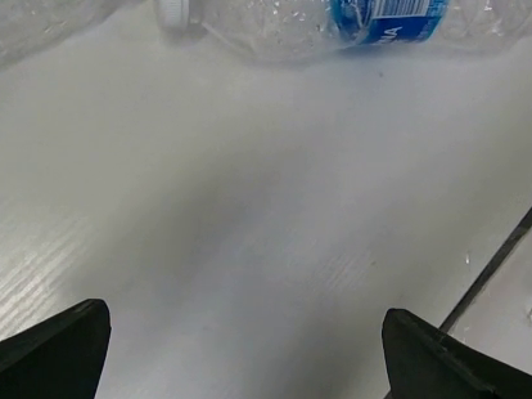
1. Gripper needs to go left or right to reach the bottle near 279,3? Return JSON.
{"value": "right"}
